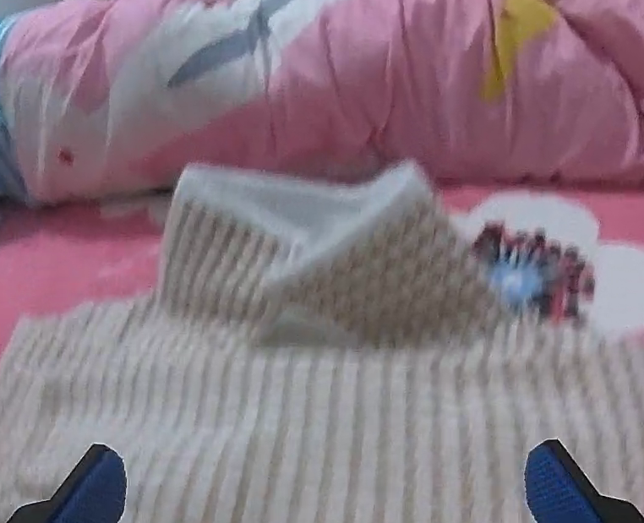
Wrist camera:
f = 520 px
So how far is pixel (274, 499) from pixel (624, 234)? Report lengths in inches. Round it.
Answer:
13 in
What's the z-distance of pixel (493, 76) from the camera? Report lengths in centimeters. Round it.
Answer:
41 cm
